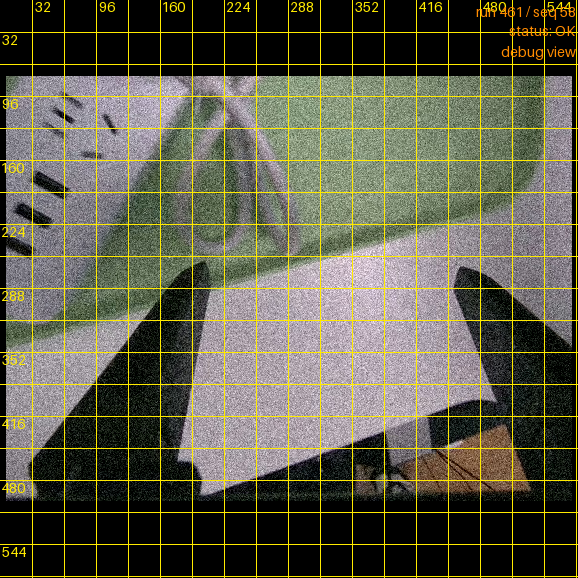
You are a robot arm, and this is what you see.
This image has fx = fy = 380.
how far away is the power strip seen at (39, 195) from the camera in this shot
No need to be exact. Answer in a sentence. Along the camera's viewing axis, the power strip seen at (39, 195) is 15 cm out.
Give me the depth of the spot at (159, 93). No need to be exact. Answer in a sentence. The camera sees the spot at (159, 93) at a depth of 15 cm.
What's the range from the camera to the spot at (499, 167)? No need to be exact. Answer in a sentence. The estimated depth of the spot at (499, 167) from the camera is 22 cm.
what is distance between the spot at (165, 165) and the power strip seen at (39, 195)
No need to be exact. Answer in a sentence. Measured in 3D, the distance from the spot at (165, 165) to the power strip seen at (39, 195) is 5 cm.
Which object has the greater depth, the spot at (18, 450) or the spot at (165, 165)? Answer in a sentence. Of the two, the spot at (18, 450) and the spot at (165, 165), the farther is the spot at (18, 450).
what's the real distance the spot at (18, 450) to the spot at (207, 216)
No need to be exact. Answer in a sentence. A string stretched from the spot at (18, 450) to the spot at (207, 216) would measure 17 cm.
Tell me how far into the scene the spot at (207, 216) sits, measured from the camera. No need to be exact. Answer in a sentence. The distance from the camera to the spot at (207, 216) is 20 cm.
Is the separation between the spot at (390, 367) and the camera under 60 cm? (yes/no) yes
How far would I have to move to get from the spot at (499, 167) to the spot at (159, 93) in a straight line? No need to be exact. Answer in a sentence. Measured in 3D, the distance from the spot at (499, 167) to the spot at (159, 93) is 19 cm.
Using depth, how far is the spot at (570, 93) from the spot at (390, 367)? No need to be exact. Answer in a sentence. The distance from the spot at (570, 93) to the spot at (390, 367) is 20 cm.
